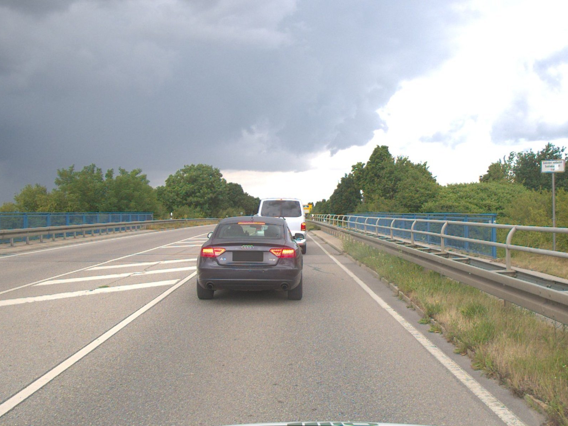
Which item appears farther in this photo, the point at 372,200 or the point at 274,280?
the point at 372,200

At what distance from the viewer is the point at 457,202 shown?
48.0 meters

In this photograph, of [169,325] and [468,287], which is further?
[468,287]

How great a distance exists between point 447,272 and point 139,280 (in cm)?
658

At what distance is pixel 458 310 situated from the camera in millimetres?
7581

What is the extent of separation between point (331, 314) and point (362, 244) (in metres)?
9.27

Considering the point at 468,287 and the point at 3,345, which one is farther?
the point at 468,287

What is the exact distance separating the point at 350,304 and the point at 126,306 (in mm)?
3609

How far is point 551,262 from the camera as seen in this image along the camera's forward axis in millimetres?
14019

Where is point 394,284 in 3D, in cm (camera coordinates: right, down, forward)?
(218, 134, 1125)

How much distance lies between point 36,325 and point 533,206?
18.8m

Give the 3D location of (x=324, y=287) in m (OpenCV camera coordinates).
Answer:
(0.82, 1.43, 11.55)

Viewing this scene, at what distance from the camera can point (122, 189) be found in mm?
46894

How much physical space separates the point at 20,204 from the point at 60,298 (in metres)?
36.8

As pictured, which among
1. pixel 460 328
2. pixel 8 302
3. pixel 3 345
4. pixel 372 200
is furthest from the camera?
pixel 372 200

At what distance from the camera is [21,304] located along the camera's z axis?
9366 millimetres

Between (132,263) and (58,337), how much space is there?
9.70 meters

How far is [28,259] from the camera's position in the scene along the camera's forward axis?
17.9 m

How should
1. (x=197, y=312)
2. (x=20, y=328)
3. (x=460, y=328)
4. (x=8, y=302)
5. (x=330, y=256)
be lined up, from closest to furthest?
(x=460, y=328), (x=20, y=328), (x=197, y=312), (x=8, y=302), (x=330, y=256)

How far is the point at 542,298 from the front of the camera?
20.0 feet

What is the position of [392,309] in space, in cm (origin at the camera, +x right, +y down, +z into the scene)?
(171, 144, 896)

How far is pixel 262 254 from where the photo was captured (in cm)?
921

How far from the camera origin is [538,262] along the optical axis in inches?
560
